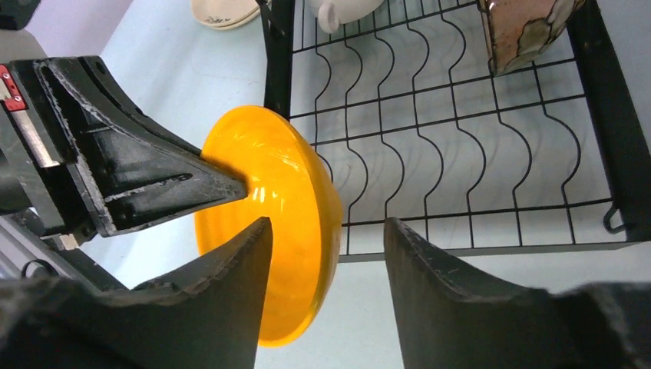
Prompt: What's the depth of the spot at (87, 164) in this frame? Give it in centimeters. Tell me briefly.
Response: The depth of the spot at (87, 164) is 17.6 centimeters.

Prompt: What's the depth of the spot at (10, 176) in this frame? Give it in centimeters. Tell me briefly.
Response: The depth of the spot at (10, 176) is 16.9 centimeters.

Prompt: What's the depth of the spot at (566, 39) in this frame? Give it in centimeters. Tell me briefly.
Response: The depth of the spot at (566, 39) is 28.7 centimeters.

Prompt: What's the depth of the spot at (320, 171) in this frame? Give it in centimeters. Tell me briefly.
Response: The depth of the spot at (320, 171) is 14.1 centimeters.

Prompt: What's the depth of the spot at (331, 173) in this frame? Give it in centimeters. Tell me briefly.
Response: The depth of the spot at (331, 173) is 33.3 centimeters.

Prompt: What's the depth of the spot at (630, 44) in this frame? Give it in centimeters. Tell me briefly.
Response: The depth of the spot at (630, 44) is 28.7 centimeters.

